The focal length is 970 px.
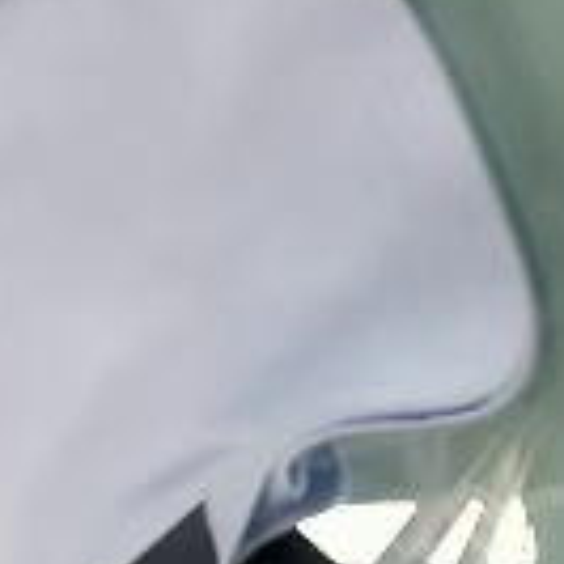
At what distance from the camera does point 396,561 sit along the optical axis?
220 millimetres

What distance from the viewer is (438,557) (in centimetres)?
21.4

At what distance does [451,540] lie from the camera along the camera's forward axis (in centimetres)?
21.1

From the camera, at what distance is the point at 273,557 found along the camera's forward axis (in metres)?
0.158

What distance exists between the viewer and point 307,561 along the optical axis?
0.511ft

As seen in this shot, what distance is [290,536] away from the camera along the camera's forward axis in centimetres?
16.8

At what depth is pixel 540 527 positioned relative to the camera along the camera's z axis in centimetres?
19.7
